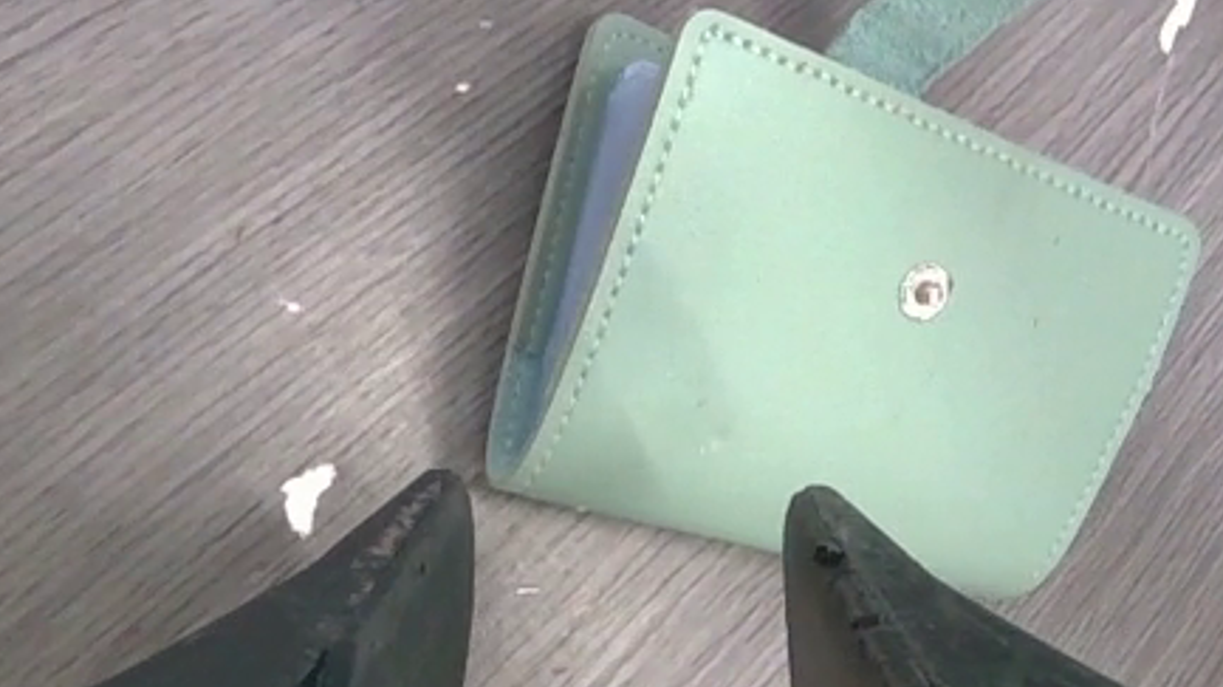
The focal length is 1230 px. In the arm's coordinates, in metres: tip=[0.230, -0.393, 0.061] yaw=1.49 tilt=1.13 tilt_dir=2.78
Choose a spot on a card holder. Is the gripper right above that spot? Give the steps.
Card holder: at (860, 337)
Going straight down, the gripper lands at: (481, 520)
Error right in the picture: about 0.044 m
Error up in the picture: about 0.027 m
Picture right, in the arm's axes = (cos(yaw), sin(yaw)) = (cos(1.49), sin(1.49)) = (0.081, 0.997)
Picture up, in the arm's axes = (-sin(yaw), cos(yaw)) = (-0.997, 0.081)
Move = error right * picture right + error up * picture up = 0.044 * (0.081, 0.997) + 0.027 * (-0.997, 0.081) = (-0.023, 0.046) m
Target = tip + move = (0.230, -0.393) + (-0.023, 0.046) = (0.207, -0.347) m
Length of the move = sqrt((-0.023)^2 + 0.046^2) = 0.051 m
Lined up (within 0.02 m)? 0.051 >= 0.02, so no
